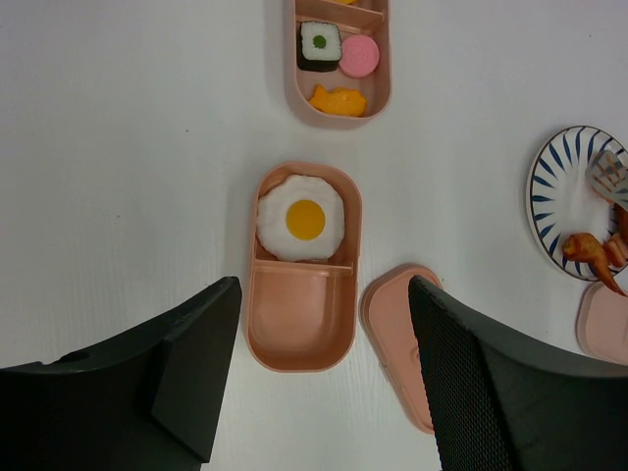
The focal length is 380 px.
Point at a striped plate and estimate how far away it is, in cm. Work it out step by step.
Pixel: (563, 205)
Opposite edges: (563, 271), (582, 126)
Span in the image = sqrt((582 - 563)^2 + (271 - 126)^2) = 146 px
True span: about 19.4 cm
Depth = focal length * true span / span in the image = 380 * 19.4 / 146 = 50.5 cm
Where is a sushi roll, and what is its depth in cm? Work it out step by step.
Pixel: (319, 44)
Opposite edges: (319, 23), (319, 71)
Span in the image = 71 - 23 = 48 px
True span: about 4.5 cm
Depth = focal length * true span / span in the image = 380 * 4.5 / 48 = 35.6 cm
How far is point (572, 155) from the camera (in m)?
0.499
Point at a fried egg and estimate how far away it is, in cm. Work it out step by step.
Pixel: (301, 211)
Opposite edges: (257, 218), (343, 218)
Span in the image = 343 - 257 = 86 px
True span: about 8.6 cm
Depth = focal length * true span / span in the image = 380 * 8.6 / 86 = 38.0 cm
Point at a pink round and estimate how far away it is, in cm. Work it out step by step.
Pixel: (360, 51)
Opposite edges: (359, 35), (359, 78)
Span in the image = 78 - 35 = 43 px
True span: about 4.3 cm
Depth = focal length * true span / span in the image = 380 * 4.3 / 43 = 38.0 cm
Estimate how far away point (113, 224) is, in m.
0.339
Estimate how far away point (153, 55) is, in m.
0.356
